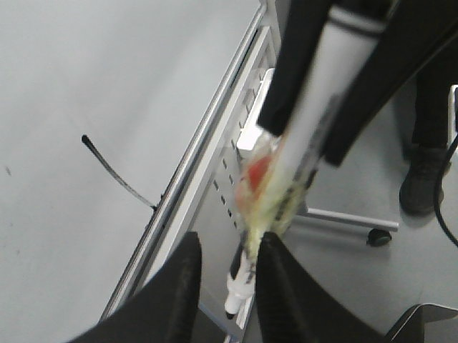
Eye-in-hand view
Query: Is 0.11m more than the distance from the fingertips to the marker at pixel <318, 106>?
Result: yes
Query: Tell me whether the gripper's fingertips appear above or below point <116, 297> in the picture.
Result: above
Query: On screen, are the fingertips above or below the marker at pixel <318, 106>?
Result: below
